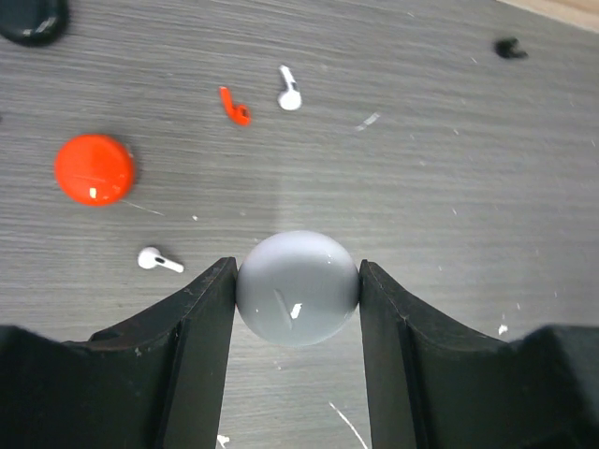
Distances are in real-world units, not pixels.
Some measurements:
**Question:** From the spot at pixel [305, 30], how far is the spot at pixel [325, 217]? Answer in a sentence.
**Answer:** Measured point to point, the spot at pixel [305, 30] and the spot at pixel [325, 217] are 14.7cm apart.

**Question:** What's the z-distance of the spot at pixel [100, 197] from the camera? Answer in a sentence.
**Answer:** The range from the camera to the spot at pixel [100, 197] is 24.7cm.

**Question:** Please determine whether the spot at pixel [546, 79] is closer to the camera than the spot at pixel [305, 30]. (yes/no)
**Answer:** No

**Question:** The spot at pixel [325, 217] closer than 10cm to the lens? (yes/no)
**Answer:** No

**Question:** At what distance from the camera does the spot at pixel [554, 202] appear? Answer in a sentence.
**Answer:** The estimated depth of the spot at pixel [554, 202] from the camera is 35.1cm.

